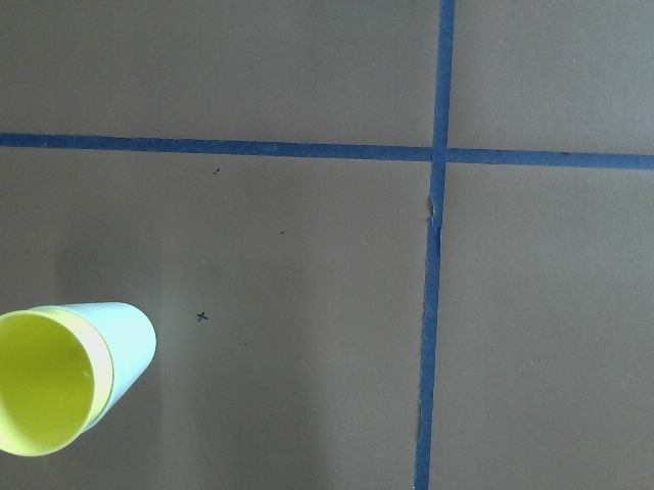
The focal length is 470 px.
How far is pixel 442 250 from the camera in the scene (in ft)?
1.10

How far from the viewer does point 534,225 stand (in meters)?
0.33

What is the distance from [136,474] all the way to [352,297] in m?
0.21

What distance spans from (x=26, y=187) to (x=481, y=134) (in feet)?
1.09

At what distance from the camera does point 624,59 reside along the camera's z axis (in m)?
0.33

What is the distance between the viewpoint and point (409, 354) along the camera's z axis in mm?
338

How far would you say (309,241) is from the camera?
33.8cm

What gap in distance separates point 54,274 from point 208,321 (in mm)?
119

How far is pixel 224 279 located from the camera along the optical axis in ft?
1.12

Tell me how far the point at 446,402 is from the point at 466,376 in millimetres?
24

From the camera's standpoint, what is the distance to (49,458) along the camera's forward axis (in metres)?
0.35

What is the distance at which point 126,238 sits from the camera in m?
0.34

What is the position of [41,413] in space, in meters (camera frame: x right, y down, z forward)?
(-0.168, 0.100, 0.275)

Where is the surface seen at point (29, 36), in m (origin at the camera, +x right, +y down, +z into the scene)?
(-0.219, -0.152, 0.343)

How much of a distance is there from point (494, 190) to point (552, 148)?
0.05 m

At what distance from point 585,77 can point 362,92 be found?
0.15 metres

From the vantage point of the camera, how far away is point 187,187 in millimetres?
341

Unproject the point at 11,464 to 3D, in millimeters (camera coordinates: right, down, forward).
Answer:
(-238, 167, 353)
